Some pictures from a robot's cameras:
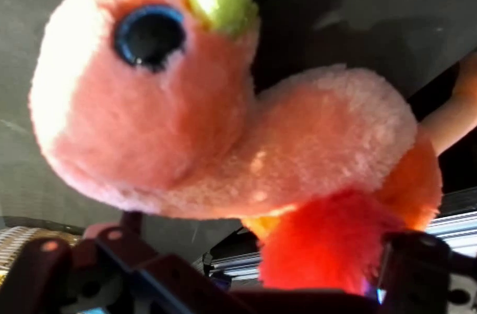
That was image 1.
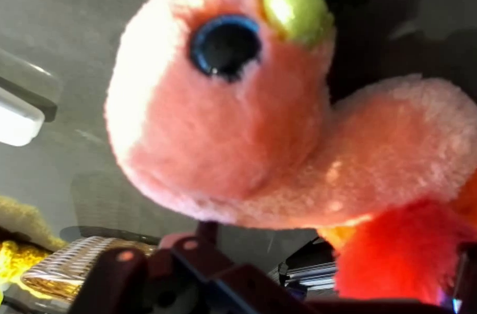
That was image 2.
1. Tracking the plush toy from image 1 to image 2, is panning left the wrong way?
yes
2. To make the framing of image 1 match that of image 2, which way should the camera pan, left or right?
left
